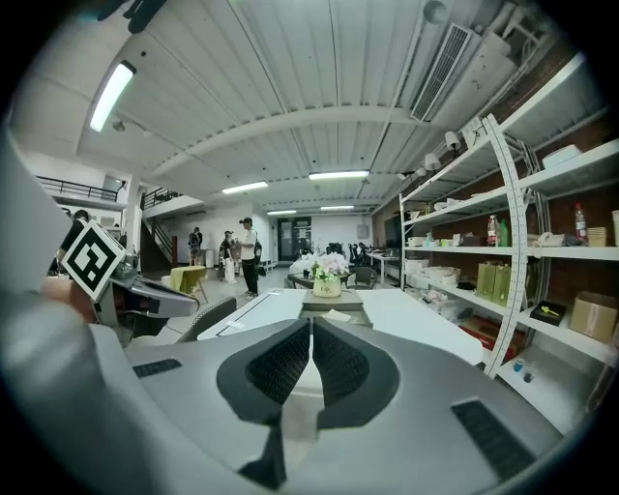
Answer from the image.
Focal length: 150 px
<question>I'd like the distance from the camera to the package at pixel 335,314. Report lengths in cm. Tell me briefly.</question>
<answer>The camera is 51 centimeters from the package at pixel 335,314.</answer>
<question>hey which is further back, the spot at pixel 337,216 or the spot at pixel 387,208
Tell me briefly.</question>
<answer>The spot at pixel 337,216 is the farther one.</answer>
<question>Distance to the spot at pixel 187,218 exceeds distance to the spot at pixel 300,118 by how much, in cm? Tell me briefly.</question>
<answer>326 centimeters behind.</answer>
<question>Does the spot at pixel 207,164 or the spot at pixel 408,124 sit farther from the camera? Tell me briefly.</question>
<answer>The more distant is the spot at pixel 207,164.</answer>
<question>Camera-to-spot at pixel 403,164 range, in cm? Tell me briefly.</question>
<answer>The camera is 278 centimeters from the spot at pixel 403,164.</answer>
<question>Can you estimate how far the package at pixel 335,314 is from the spot at pixel 387,208, in cm? Tell me briefly.</question>
<answer>I'd say 495 centimeters.</answer>
